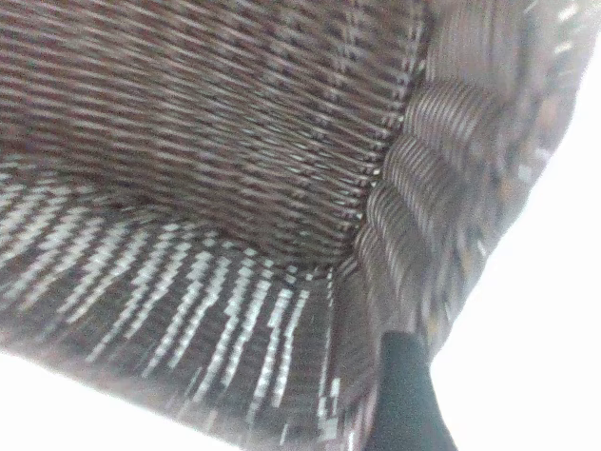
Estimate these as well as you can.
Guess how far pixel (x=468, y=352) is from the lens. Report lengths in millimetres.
290
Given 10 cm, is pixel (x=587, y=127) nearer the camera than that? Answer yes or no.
No
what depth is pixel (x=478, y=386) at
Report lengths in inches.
11.7
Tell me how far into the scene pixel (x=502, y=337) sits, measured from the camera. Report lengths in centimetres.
28.3
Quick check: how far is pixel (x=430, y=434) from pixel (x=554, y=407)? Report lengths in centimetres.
23.6
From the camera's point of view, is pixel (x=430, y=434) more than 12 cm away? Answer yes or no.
No
